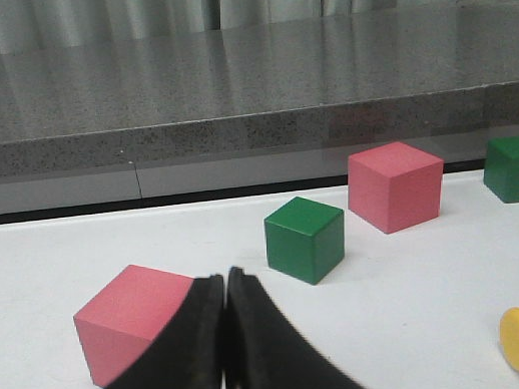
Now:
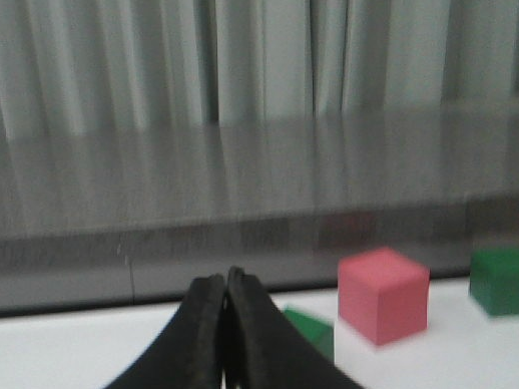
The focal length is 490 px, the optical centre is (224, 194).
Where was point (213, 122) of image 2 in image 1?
[215, 29]
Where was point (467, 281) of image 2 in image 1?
[482, 170]
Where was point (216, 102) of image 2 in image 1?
[218, 7]
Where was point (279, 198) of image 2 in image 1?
[286, 95]
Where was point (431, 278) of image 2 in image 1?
[444, 169]
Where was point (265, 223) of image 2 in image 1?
[271, 120]
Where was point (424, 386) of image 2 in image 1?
[434, 272]
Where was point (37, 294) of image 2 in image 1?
[43, 200]
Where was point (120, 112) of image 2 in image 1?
[117, 21]
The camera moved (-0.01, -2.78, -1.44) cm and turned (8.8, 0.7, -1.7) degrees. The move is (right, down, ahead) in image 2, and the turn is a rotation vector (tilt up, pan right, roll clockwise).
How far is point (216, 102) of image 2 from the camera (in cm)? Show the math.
In image 1: (218, 7)
Lens distortion: small
Corrected for the turn = (218, 7) rotated by (-8.8, -0.7, 1.7) degrees = (217, 89)
Shift in y = 89 - 102 = -13 px
Pixels from centre = 89 - 194 = -105 px
Depth = (focal length × move down - pixels from centre × move ahead) / shift = (490 × (-2.78) - (-105) × (-1.44)) / (-13) = (-1362.2 - 151.2) / (-13) = -1513.4 / (-13) = 116.4 cm
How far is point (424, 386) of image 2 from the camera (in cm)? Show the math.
In image 1: (434, 272)
Lens distortion: small
Corrected for the turn = (434, 272) rotated by (-8.8, -0.7, 1.7) degrees = (431, 358)
Shift in y = 358 - 386 = -28 px
Pixels from centre = 358 - 194 = 164 px
Depth = (focal length × move down - pixels from centre × move ahead) / shift = (490 × (-2.78) - 164 × (-1.44)) / (-28) = (-1362.2 - (-236.16)) / (-28) = -1126.04 / (-28) = 40.2 cm
